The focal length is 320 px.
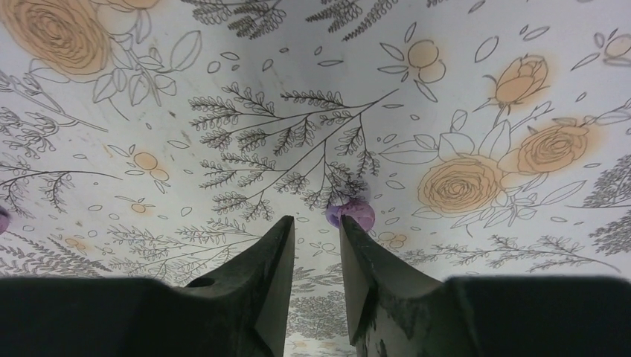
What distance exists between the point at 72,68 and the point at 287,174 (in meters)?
0.100

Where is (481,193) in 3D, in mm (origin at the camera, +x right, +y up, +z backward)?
(80, -5, -158)

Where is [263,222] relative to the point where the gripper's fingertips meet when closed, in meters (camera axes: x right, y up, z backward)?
(-0.032, -0.006, -0.040)

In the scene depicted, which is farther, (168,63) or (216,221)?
(216,221)

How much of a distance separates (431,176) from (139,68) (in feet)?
0.442

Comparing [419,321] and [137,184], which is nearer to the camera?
[419,321]

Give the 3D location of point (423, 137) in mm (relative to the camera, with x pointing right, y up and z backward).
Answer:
(45, 19, -139)

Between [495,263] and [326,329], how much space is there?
16.0 centimetres

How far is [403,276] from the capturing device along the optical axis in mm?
77

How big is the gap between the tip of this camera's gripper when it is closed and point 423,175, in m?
0.055

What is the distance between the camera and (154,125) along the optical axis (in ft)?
0.480

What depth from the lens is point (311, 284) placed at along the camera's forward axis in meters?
0.235

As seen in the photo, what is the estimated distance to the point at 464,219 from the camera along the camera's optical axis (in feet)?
0.565

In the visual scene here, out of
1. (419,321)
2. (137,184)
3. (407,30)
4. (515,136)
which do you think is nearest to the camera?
(419,321)

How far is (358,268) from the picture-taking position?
89 millimetres

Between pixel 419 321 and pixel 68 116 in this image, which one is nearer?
pixel 419 321

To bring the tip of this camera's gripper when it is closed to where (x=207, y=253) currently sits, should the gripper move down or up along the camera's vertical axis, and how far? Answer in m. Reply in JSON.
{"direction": "down", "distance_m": 0.030}

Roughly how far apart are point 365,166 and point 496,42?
7.1 centimetres

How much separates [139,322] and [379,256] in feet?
0.233

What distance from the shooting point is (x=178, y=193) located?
0.177 metres

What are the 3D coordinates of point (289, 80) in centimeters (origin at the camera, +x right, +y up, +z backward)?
(-1.1, 4.0, -12.6)

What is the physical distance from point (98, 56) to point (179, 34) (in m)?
0.037

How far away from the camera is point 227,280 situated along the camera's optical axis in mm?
74

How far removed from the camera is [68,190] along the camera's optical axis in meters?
0.183

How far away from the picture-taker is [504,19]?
0.104m

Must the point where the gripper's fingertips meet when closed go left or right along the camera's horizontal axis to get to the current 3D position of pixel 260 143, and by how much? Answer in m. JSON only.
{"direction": "left", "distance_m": 0.026}

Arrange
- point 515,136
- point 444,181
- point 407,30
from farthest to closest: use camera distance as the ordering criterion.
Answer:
point 444,181 > point 515,136 > point 407,30
